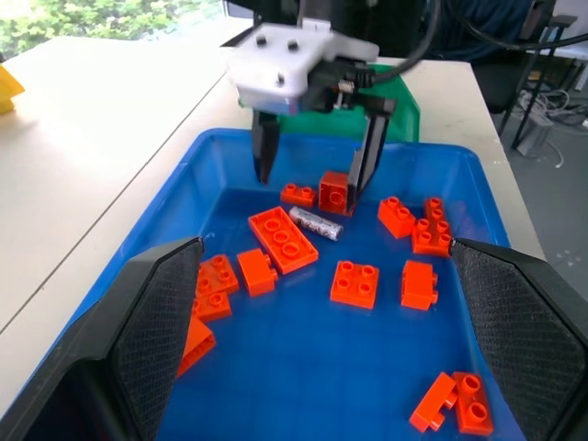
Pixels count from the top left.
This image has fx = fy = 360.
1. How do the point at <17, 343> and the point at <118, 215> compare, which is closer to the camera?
The point at <17, 343>.
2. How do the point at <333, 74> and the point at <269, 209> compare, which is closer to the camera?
The point at <333, 74>.
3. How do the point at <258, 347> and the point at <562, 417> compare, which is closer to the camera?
The point at <562, 417>.
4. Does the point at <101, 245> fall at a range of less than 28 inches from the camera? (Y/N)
Y.
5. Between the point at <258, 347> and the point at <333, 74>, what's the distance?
Approximately 6.7 inches.
